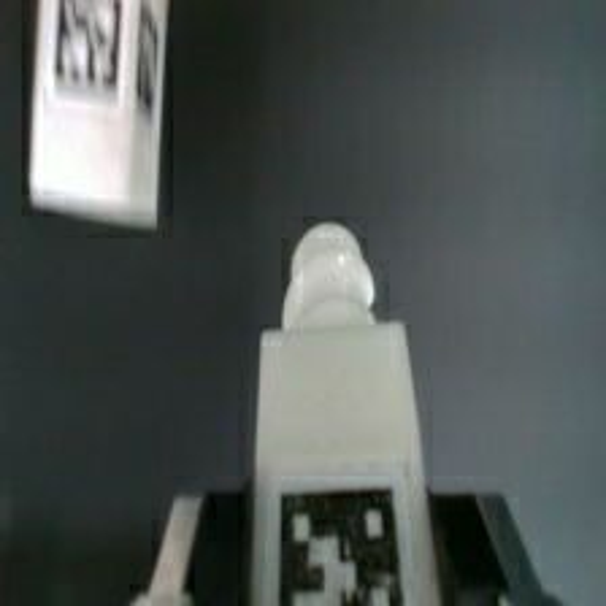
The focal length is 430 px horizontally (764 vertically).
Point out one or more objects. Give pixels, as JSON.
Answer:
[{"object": "black-and-white square tag", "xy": [336, 542]}, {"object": "leg", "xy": [331, 407]}, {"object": "round knob", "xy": [328, 269]}]

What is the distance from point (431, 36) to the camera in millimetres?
170

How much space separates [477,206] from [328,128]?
6.2cm

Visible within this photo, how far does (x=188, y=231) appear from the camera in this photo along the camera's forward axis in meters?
0.165

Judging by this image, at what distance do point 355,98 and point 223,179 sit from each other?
0.181ft

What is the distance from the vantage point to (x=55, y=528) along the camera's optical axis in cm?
16.4

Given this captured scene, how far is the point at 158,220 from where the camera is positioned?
0.164 m

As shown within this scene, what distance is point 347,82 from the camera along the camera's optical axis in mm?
168

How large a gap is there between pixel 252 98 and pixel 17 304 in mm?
99

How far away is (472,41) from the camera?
171mm

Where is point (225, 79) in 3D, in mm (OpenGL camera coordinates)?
(-31, 48, -165)

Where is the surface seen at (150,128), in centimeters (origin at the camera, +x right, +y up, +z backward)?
(-5.5, 3.4, -15.1)

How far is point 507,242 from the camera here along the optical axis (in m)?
0.173

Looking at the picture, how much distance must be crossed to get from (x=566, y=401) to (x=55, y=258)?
205mm

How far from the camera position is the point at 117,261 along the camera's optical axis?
164 millimetres

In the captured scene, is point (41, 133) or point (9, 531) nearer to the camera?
point (41, 133)

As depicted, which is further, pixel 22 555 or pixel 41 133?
pixel 22 555

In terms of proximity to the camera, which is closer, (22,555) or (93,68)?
(93,68)
